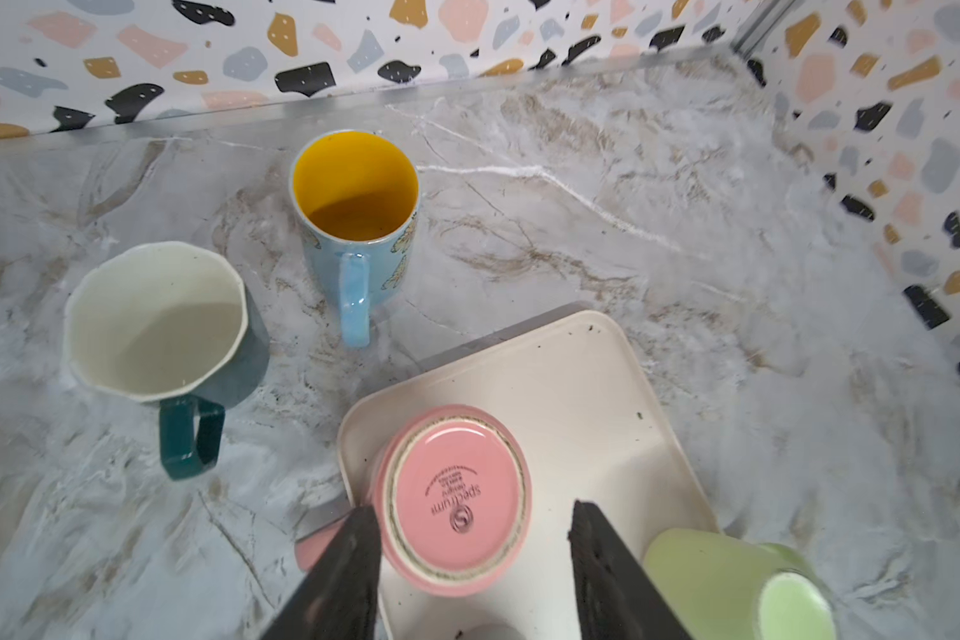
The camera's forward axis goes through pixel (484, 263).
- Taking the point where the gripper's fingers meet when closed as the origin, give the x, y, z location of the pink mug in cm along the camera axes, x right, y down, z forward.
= (-1.4, 5.1, 13.1)
